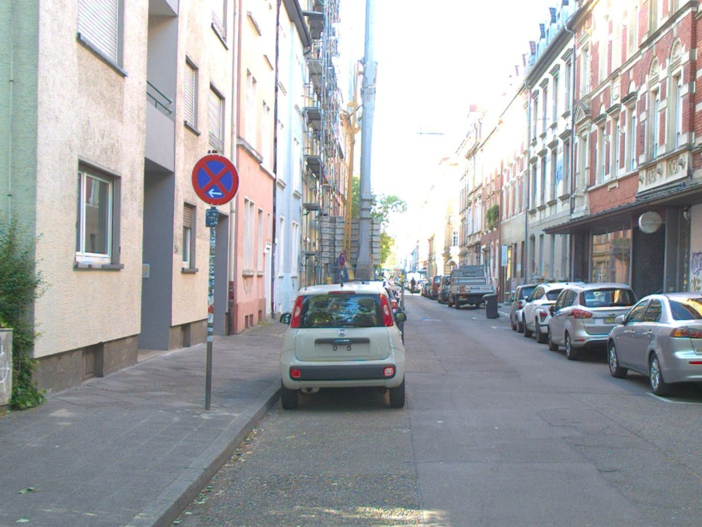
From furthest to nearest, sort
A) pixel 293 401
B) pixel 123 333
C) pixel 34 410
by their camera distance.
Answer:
pixel 123 333 > pixel 293 401 > pixel 34 410

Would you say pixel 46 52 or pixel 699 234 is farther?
pixel 699 234

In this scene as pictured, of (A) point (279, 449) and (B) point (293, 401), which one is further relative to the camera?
(B) point (293, 401)

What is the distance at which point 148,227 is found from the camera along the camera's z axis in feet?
56.5

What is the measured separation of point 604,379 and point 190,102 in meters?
9.90

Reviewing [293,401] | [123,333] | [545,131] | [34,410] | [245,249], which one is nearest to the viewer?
[34,410]

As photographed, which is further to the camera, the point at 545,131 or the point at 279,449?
the point at 545,131

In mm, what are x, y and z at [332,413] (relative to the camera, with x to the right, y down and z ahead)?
(-221, 1766, 11145)

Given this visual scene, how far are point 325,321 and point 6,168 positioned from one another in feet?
13.4

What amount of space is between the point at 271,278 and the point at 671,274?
45.7 feet

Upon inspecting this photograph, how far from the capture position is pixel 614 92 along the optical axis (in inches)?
1256

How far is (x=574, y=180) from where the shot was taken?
126ft

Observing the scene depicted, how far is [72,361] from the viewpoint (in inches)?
461

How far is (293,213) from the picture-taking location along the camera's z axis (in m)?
37.2

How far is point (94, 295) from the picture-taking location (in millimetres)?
12339

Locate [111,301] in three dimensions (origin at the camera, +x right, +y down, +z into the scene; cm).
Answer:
(-345, 53, 1318)

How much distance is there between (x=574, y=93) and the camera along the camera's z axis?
3843 centimetres

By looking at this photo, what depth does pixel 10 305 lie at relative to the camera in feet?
32.1

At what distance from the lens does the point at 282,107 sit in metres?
34.3

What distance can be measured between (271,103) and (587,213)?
13.0 metres

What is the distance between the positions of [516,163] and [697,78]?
32.4 m

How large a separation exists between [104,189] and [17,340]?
13.7 feet

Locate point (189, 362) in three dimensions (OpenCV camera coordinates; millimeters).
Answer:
(-2764, 1631, 15620)
